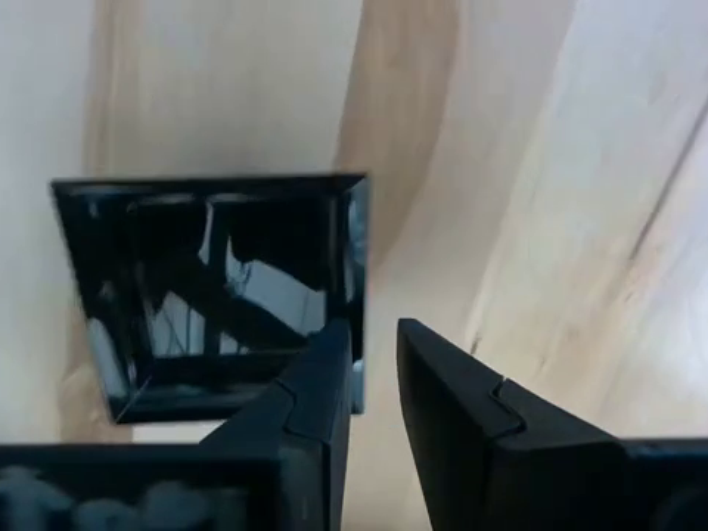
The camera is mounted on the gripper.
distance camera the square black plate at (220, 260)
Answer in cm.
10.8
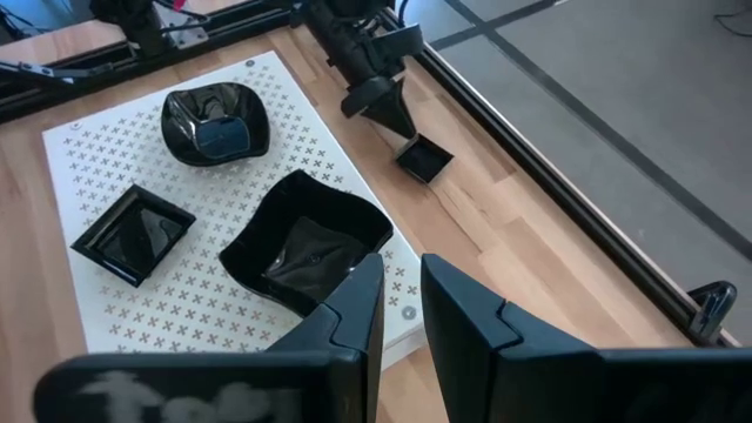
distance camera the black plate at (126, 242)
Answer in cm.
28.0
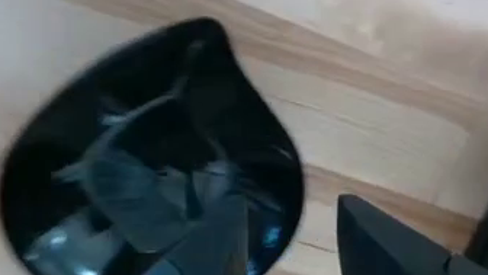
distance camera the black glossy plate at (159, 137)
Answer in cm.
15.4
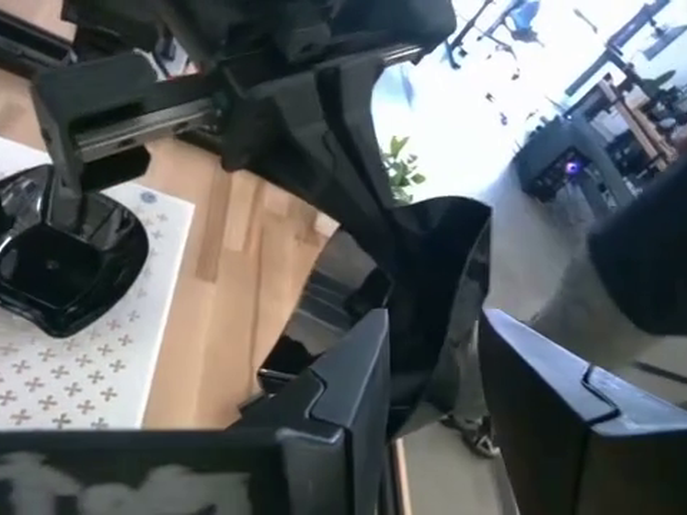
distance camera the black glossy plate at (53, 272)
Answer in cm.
23.7
